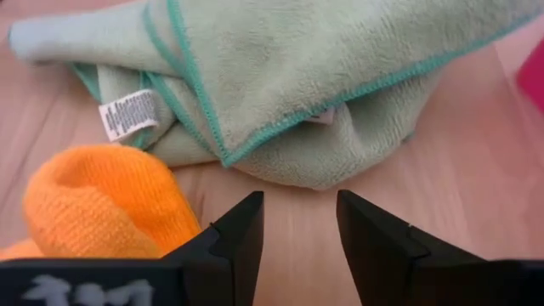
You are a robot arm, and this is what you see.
- distance camera to the white care tag at pixel (126,116): 145mm
- vertical error from the tool axis to the white care tag at pixel (126,116), wrist view: 23mm up
- the white care tag at pixel (126,116) sideways correction: 89mm to the left
